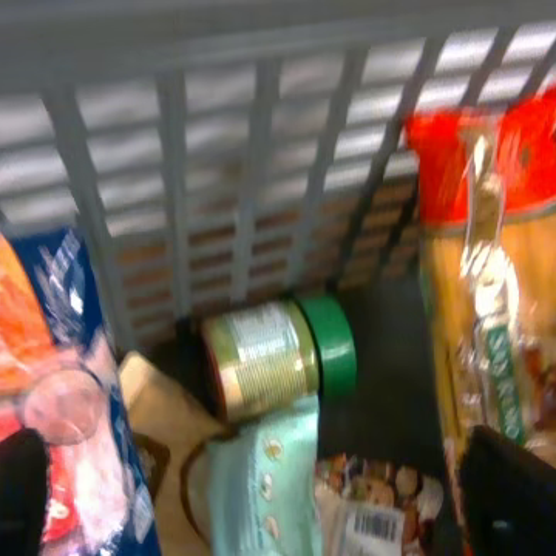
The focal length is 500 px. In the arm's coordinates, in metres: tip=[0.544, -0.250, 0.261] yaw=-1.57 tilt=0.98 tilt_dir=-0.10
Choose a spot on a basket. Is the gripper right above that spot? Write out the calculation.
Basket: at (187, 121)
Where the gripper would land: (215, 521)
Error right in the picture ≈ -0.026 m
Error up in the picture ≈ 0.122 m
Picture right, in the arm's axes = (cos(yaw), sin(yaw)) = (cos(-1.57), sin(-1.57)) = (0.001, -1.000)
Picture up, in the arm's axes = (-sin(yaw), cos(yaw)) = (1.000, 0.001)
Move = error right * picture right + error up * picture up = -0.026 * (0.001, -1.000) + 0.122 * (1.000, 0.001) = (0.122, 0.026) m
New position = tip + move = (0.544, -0.250) + (0.122, 0.026) = (0.666, -0.224) m
Distance to move = sqrt(0.122^2 + 0.026^2) = 0.125 m
Lined up (within 0.02 m)? 0.125 >= 0.02, so no
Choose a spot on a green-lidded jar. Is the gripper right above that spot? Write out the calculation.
Green-lidded jar: at (274, 340)
Where the gripper would land: (215, 521)
Error right in the picture ≈ 0.026 m
Error up in the picture ≈ 0.093 m
Picture right, in the arm's axes = (cos(yaw), sin(yaw)) = (cos(-1.57), sin(-1.57)) = (0.001, -1.000)
Picture up, in the arm's axes = (-sin(yaw), cos(yaw)) = (1.000, 0.001)
Move = error right * picture right + error up * picture up = 0.026 * (0.001, -1.000) + 0.093 * (1.000, 0.001) = (0.093, -0.026) m
New position = tip + move = (0.544, -0.250) + (0.093, -0.026) = (0.637, -0.276) m
Distance to move = sqrt(0.093^2 + (-0.026)^2) = 0.097 m
Lined up (within 0.02 m)? 0.097 >= 0.02, so no
